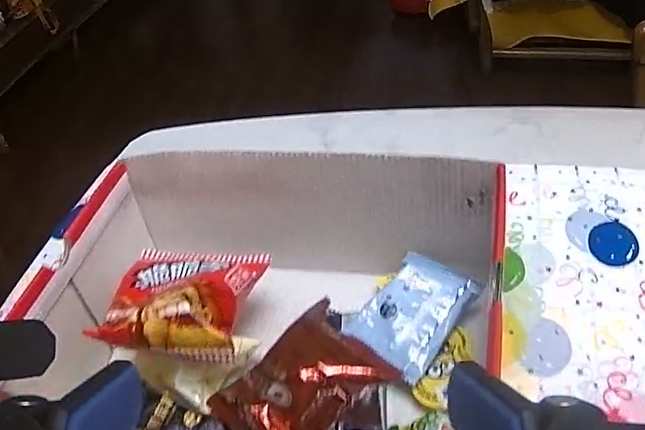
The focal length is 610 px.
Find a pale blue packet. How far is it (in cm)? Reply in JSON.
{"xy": [412, 311], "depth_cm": 38.2}
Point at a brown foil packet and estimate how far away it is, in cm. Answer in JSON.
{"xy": [303, 384], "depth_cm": 31.1}
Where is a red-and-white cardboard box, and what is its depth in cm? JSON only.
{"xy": [311, 185], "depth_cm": 41.7}
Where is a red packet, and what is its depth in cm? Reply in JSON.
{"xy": [181, 307], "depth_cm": 34.8}
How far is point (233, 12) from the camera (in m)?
2.990
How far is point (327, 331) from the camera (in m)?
0.335
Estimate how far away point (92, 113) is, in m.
2.410
